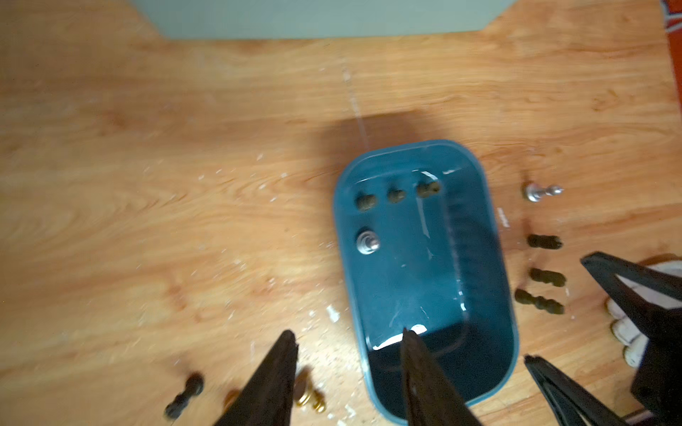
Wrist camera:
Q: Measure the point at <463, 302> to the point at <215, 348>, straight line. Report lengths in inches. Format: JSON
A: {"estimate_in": 11.6}
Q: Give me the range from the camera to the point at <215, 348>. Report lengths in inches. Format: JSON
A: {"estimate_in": 10.0}
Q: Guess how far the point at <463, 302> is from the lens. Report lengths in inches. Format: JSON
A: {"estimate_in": 12.0}
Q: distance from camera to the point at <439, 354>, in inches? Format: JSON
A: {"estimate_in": 11.4}
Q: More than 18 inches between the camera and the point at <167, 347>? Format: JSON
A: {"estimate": false}
